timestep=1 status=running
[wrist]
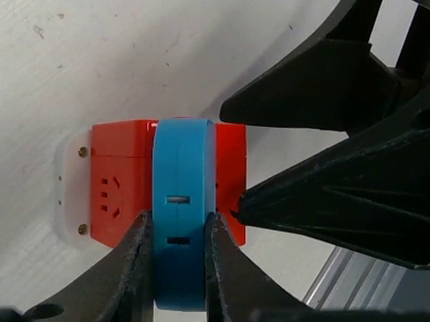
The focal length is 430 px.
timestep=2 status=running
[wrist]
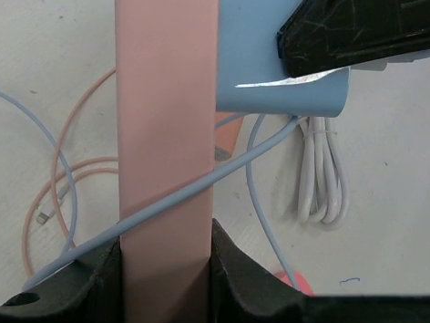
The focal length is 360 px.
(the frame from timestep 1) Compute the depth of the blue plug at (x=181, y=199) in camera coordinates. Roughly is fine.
0.13 metres
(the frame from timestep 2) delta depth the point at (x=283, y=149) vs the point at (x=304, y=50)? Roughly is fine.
0.24 metres
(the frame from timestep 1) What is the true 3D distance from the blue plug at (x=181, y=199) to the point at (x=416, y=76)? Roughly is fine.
0.15 metres
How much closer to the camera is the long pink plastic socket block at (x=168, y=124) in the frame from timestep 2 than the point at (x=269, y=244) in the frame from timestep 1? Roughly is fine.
0.23 metres
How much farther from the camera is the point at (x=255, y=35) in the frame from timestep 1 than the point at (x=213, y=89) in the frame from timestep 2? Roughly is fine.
0.21 metres
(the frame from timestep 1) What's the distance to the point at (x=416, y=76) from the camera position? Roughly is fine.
0.22 metres
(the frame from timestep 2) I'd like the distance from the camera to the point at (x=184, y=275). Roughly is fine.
0.10 metres
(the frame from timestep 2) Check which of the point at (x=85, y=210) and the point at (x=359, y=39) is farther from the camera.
The point at (x=85, y=210)
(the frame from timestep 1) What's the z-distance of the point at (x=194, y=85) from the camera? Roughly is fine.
0.28 metres
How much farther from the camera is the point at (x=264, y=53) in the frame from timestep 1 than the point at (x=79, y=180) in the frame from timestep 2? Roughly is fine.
0.05 metres
